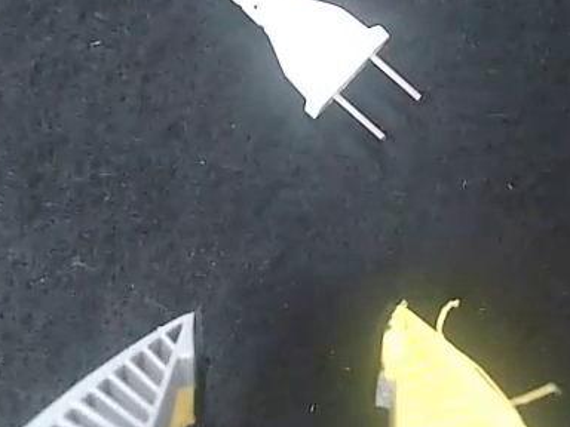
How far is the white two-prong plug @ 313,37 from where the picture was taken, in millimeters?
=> 169 millimeters
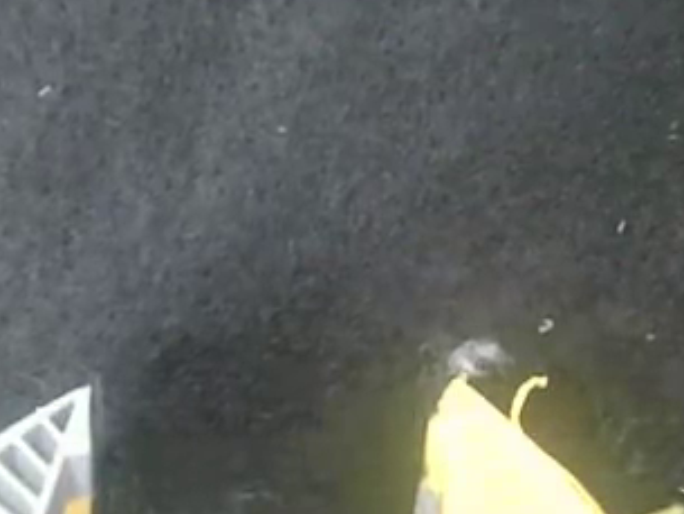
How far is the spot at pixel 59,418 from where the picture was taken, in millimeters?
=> 116 millimeters
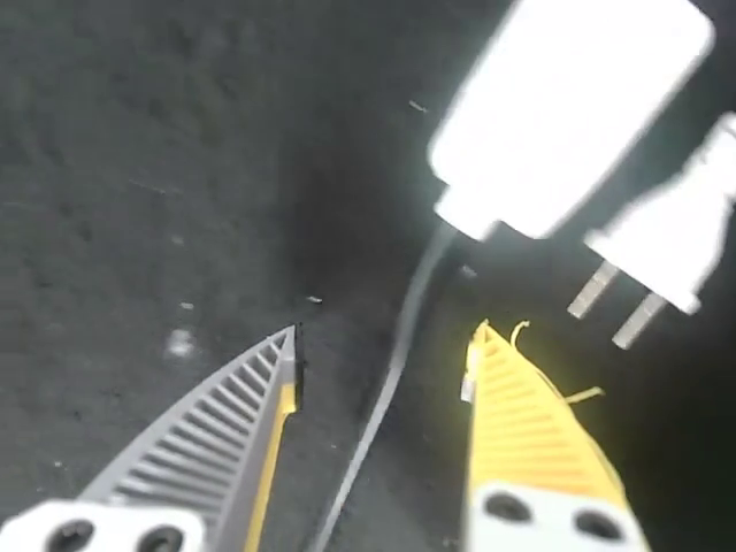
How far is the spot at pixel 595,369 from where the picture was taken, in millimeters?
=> 139 millimeters
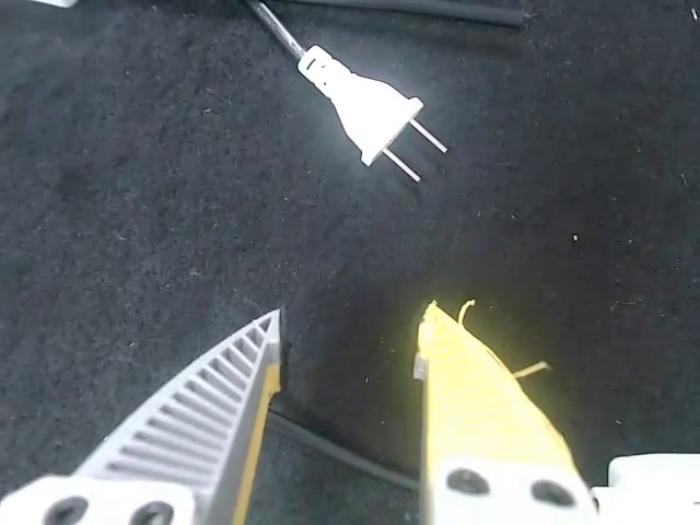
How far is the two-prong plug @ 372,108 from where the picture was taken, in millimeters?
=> 167 millimeters
